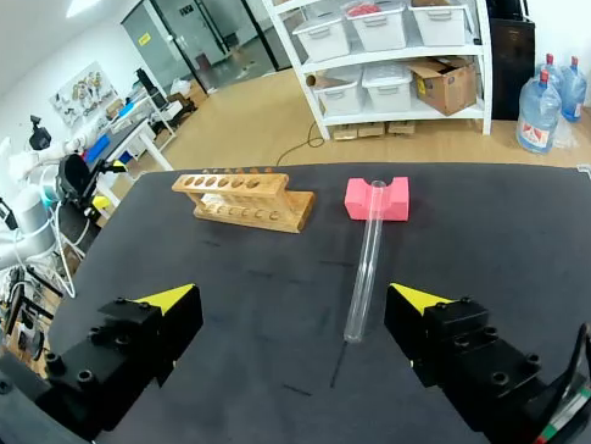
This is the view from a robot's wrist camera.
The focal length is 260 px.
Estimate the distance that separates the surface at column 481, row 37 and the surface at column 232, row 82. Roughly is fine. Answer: about 375 cm
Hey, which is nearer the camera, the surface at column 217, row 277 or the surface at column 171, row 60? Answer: the surface at column 217, row 277
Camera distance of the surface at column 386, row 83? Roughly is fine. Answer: about 125 cm
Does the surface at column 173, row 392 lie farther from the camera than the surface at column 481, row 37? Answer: no
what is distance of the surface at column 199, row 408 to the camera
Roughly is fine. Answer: about 25 cm
